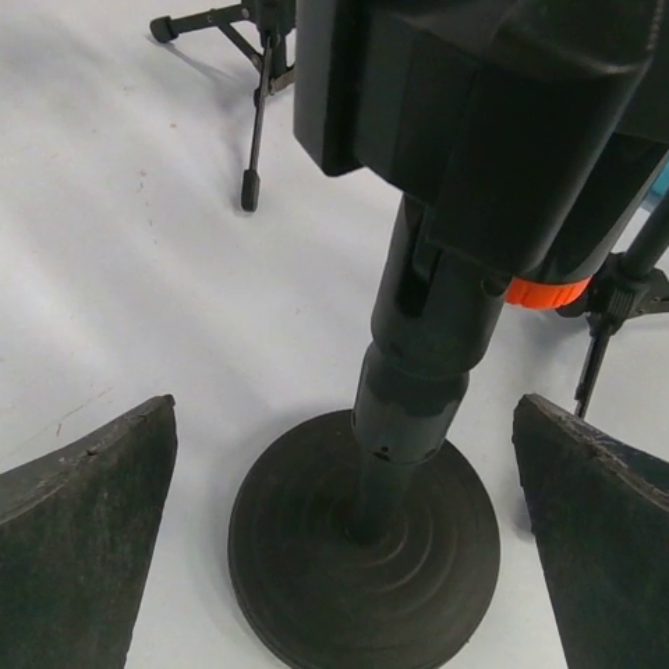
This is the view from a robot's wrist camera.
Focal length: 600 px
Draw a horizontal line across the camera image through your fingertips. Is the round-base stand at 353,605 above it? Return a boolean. false
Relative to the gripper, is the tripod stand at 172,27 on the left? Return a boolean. true
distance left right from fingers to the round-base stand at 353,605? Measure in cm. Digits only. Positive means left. -0.2
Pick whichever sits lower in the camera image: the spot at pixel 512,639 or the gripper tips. the spot at pixel 512,639
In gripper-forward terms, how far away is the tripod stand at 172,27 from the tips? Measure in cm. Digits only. 36.2
